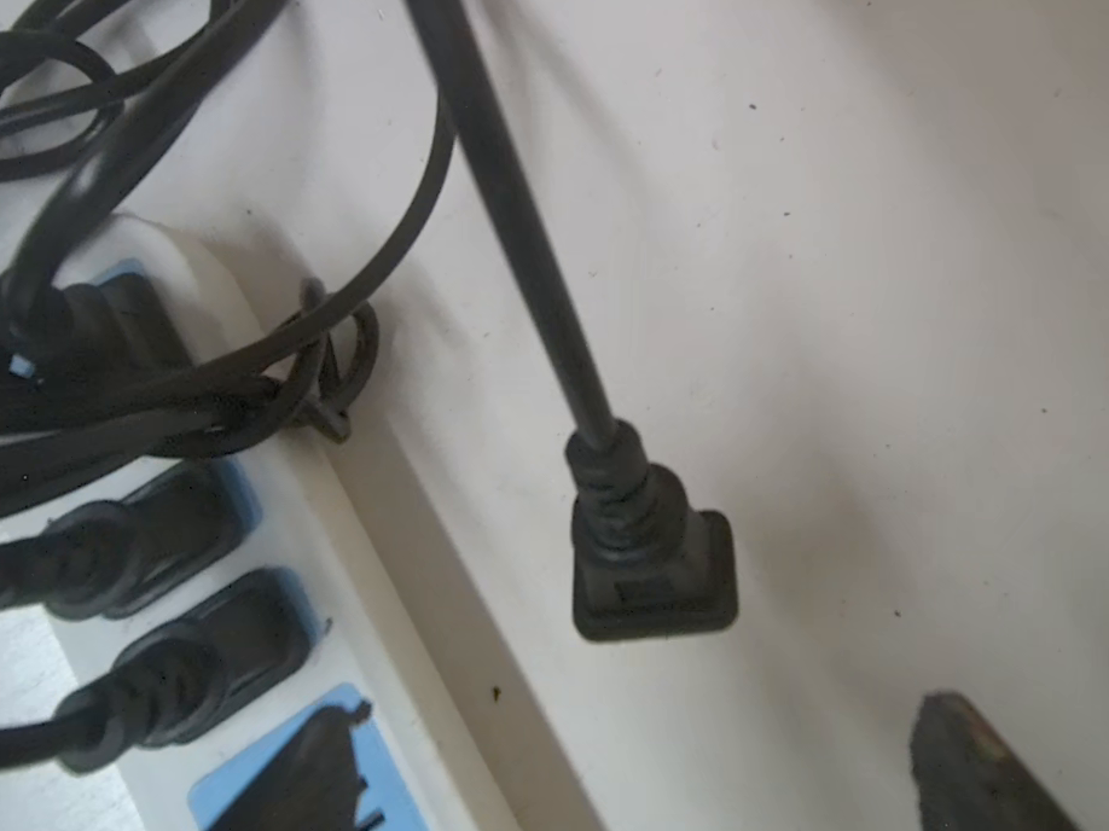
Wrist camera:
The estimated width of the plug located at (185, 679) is 0.8 in.
